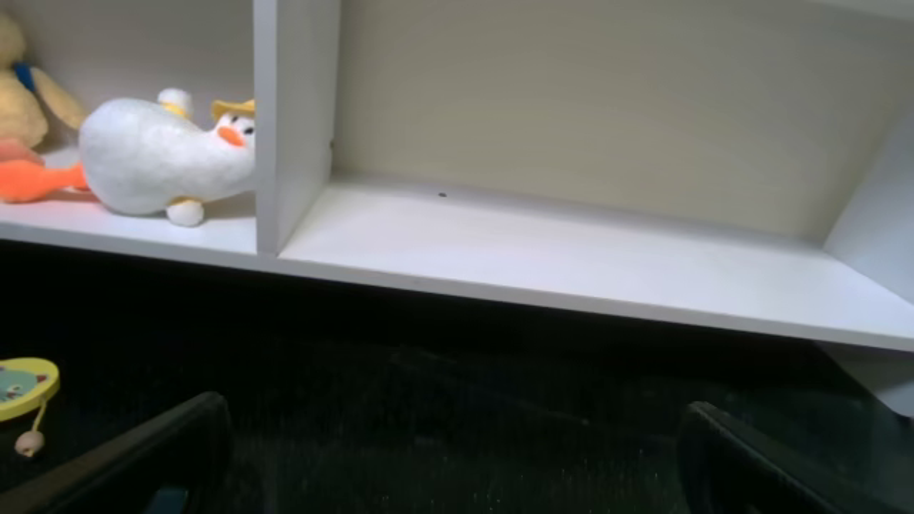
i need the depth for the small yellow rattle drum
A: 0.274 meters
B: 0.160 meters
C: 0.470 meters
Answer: A
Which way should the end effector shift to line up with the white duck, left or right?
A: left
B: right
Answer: A
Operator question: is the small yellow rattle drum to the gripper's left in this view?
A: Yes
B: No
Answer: A
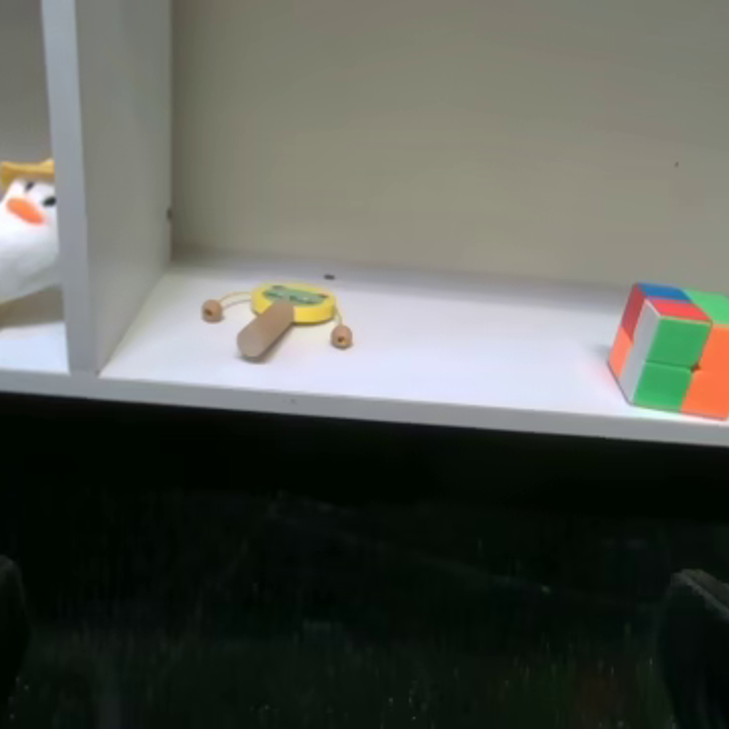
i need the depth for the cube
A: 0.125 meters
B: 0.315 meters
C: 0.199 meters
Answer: B
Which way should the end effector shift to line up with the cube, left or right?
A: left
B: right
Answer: B
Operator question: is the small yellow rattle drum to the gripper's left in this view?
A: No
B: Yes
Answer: B
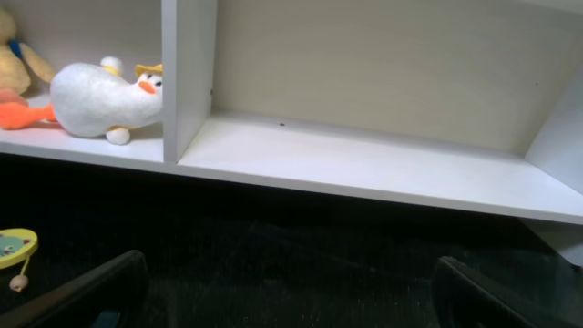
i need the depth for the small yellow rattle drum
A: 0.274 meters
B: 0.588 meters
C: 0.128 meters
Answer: A
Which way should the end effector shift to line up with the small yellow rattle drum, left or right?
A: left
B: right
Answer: A
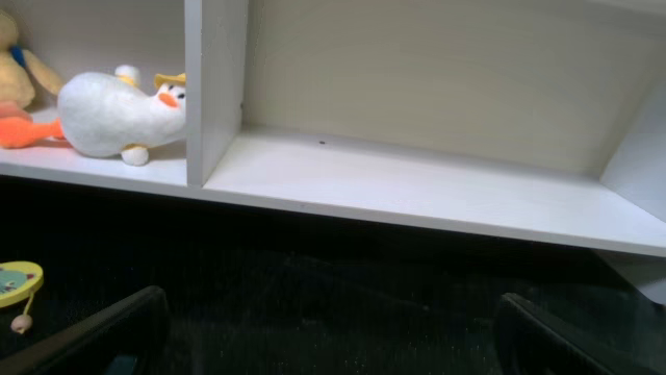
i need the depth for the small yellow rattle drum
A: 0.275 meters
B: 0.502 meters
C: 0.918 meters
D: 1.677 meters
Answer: A
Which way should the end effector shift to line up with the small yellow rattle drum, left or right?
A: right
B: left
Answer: B
